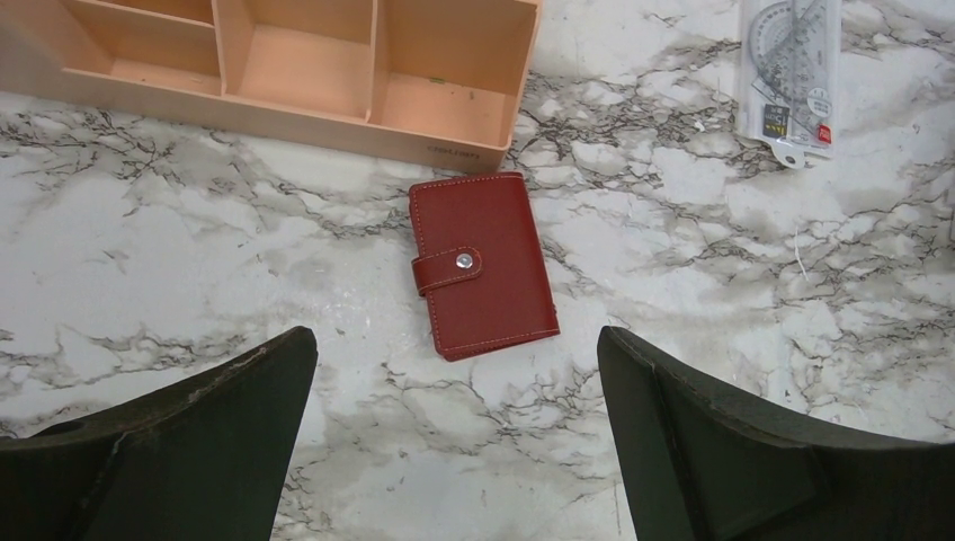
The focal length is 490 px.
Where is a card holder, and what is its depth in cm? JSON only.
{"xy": [482, 284], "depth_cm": 29.2}
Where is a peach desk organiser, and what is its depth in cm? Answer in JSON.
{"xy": [380, 78], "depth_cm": 28.8}
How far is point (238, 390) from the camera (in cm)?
10.0
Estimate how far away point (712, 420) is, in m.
0.080
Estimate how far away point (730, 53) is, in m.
0.368
